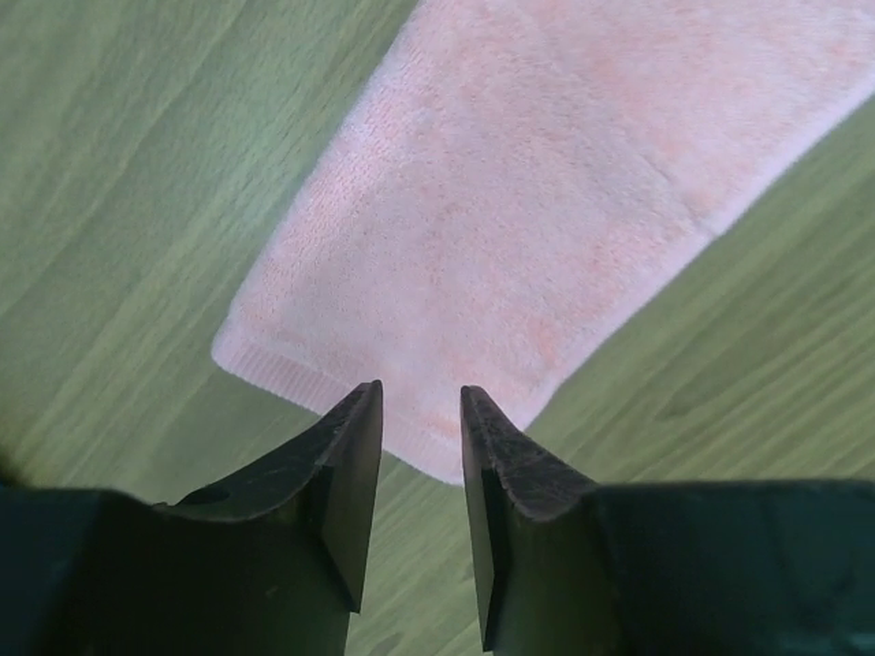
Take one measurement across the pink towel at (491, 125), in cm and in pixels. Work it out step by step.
Physical size ≈ 12.8 cm
Edge pixels: (400, 31), (654, 293)
Apparent size = √((654 - 400)² + (293 - 31)²) = 365 px
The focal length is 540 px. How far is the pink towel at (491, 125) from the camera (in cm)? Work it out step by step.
Distance from the camera = focal length · physical size / apparent size = 540 · 12.8 / 365 = 18.9 cm
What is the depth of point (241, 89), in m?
0.174
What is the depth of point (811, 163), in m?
0.183
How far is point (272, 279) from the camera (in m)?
0.199
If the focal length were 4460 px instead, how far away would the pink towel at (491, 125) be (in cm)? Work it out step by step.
Distance from the camera = focal length · physical size / apparent size = 4460 · 12.8 / 365 = 156.4 cm
